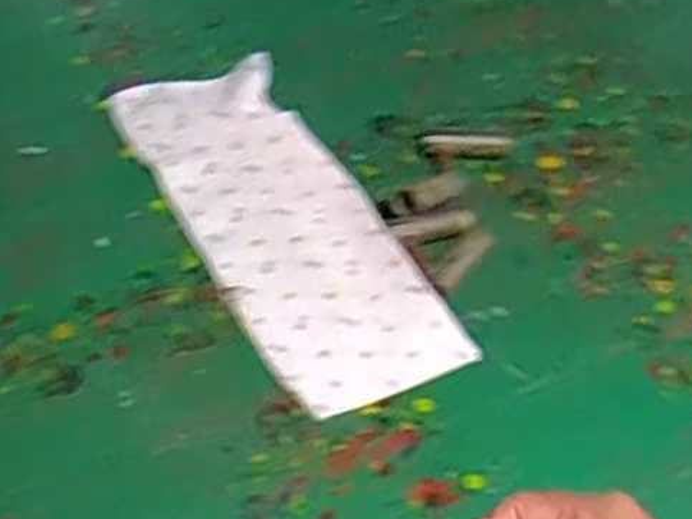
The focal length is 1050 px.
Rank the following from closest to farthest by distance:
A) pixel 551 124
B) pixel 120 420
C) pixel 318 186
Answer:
pixel 120 420 → pixel 318 186 → pixel 551 124

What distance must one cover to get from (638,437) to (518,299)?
4.48 inches

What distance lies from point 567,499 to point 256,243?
28.0 cm

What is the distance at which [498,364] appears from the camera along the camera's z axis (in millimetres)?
666

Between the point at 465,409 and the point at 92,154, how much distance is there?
1.051 ft

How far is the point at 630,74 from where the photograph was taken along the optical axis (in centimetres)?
85.1

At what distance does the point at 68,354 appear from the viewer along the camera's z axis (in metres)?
0.64

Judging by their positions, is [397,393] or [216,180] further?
[216,180]

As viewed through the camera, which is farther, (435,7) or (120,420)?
(435,7)

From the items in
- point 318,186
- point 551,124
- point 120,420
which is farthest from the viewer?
point 551,124

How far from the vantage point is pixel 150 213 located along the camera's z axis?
2.346 ft

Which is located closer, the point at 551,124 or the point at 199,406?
the point at 199,406

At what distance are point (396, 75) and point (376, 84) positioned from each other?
1.9 centimetres

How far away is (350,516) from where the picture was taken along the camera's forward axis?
1.925ft

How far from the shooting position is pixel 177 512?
1.914 ft

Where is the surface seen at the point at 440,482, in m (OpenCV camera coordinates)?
(0.054, 0.129, 0.612)

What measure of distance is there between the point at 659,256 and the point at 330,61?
0.30m

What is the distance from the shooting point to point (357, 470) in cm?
60.9

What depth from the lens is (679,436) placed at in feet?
2.13

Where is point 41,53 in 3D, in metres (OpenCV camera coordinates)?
(-0.238, -0.161, 0.804)

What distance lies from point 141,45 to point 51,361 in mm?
303

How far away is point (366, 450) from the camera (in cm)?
62.0

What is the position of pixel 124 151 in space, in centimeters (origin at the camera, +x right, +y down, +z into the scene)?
(-16.0, -7.8, 75.0)
